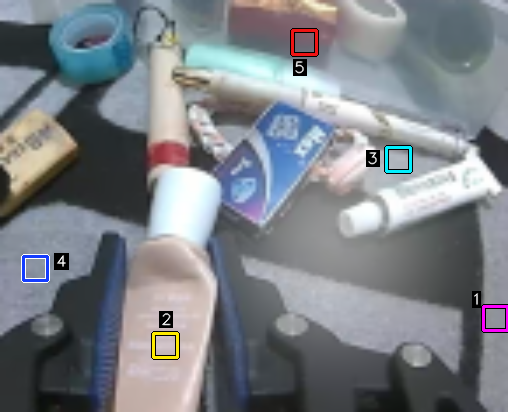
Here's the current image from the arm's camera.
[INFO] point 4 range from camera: 11.6 cm.
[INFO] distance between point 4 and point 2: 5.4 cm.
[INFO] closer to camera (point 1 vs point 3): Point 1.
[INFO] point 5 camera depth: 17.3 cm.
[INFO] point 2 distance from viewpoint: 9.2 cm.
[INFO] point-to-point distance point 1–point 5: 14.0 cm.
